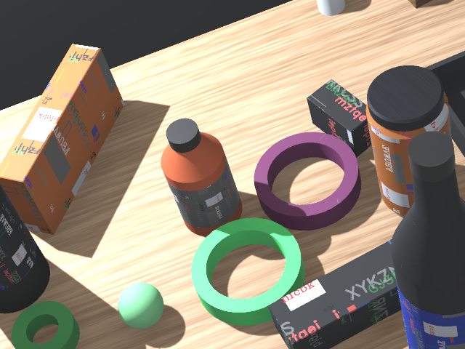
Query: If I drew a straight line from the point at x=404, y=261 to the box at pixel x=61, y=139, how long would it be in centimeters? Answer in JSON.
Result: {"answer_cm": 44.5}
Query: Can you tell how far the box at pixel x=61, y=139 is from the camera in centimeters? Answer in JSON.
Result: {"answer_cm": 115.5}
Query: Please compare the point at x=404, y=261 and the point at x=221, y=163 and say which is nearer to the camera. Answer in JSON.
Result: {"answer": "point at x=404, y=261"}
